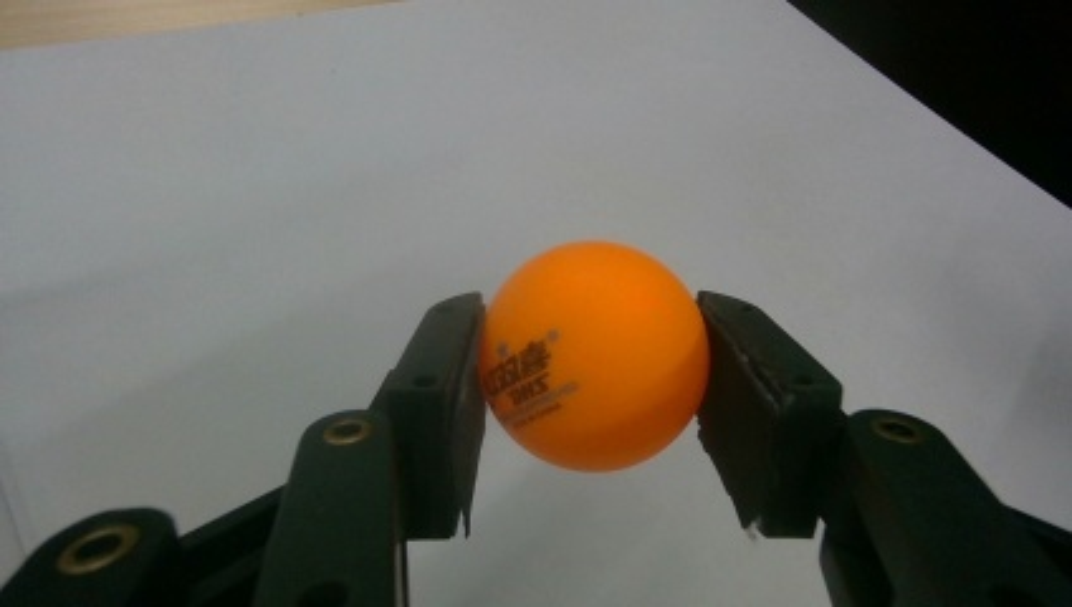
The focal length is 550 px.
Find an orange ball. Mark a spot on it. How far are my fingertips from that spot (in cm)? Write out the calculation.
Where the fingertips would meet: at (586, 334), depth ~ 11.2 cm
Orange ball: at (592, 345), depth ~ 7.1 cm
Forward = object depth - fingertip depth = 7.1 - 11.2 = -4.1 cm
Right of the fingertips ~ -0.3 cm
Down from the fingertips ~ -0.1 cm
Straight-line distance = sqrt(forward**2 + right**2 + down**2) = sqrt((-4.1)**2 + (-0.3)**2 + (-0.1)**2) = 4.1 cm
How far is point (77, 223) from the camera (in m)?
0.187
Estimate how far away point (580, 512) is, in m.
0.180
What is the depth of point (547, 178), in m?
0.265
